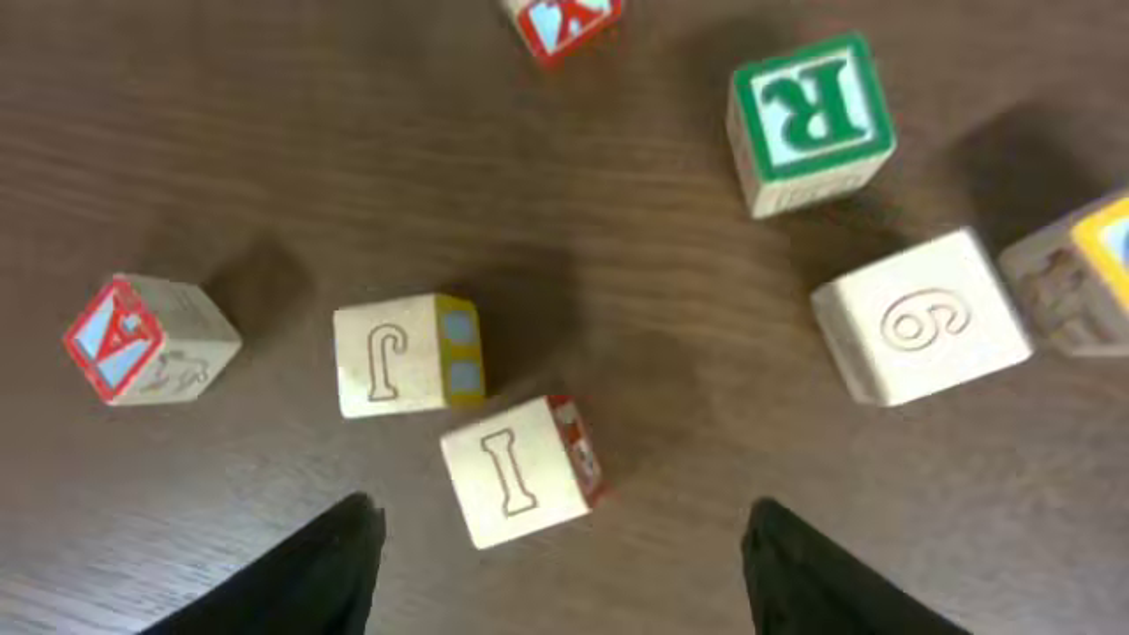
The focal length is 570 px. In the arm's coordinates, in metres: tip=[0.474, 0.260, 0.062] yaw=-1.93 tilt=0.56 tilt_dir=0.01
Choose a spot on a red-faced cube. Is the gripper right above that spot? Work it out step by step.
Red-faced cube: pixel (150, 343)
Spot straight below the gripper: (615, 458)
Error right in the image ≈ -0.135 m
Error up in the image ≈ 0.033 m
Image right, in the arm's axes = (cos(yaw), sin(yaw)) = (cos(-1.93), sin(-1.93)) = (-0.352, -0.936)
Image up, in the arm's axes = (-sin(yaw), cos(yaw)) = (0.936, -0.352)
Move = error right × image right + error up × image up = -0.135 × (-0.352, -0.936) + 0.033 × (0.936, -0.352) = (0.078, 0.115) m
Target = tip + move = (0.474, 0.260) + (0.078, 0.115) = (0.552, 0.375) m
Distance to move = √(0.078² + 0.115²) = 0.139 m
Lined up (within 0.02 m)? 0.139 ≥ 0.02, so no
